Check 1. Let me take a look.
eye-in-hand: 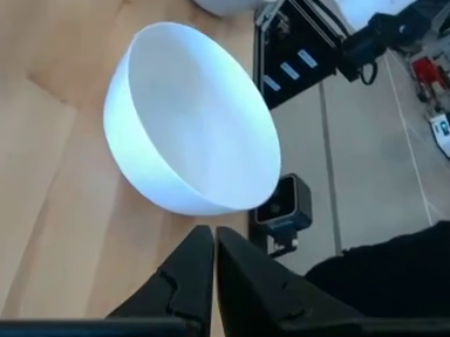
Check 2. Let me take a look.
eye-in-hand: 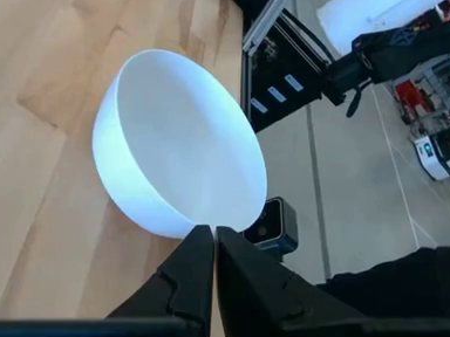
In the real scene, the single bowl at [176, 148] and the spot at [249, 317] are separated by 29.4 cm, point to point.
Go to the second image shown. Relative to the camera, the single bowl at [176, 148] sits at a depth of 35.7 cm.
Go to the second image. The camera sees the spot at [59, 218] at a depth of 24.2 cm.
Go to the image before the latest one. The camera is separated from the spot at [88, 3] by 32.3 cm.
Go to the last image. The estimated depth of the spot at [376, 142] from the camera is 314.2 cm.
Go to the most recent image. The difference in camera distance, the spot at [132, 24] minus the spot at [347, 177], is -205.6 cm.
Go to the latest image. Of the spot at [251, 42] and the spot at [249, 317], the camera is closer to the spot at [249, 317].
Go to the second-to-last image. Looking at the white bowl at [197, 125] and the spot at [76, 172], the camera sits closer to the spot at [76, 172].
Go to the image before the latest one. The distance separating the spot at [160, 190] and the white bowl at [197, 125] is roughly 12.1 cm.
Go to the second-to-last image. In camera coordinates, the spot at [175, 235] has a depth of 29.6 cm.
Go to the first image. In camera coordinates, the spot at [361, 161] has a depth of 241.1 cm.
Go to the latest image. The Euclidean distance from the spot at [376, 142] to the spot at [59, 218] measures 318.2 cm.
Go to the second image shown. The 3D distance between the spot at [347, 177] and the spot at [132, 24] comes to 223.2 cm.
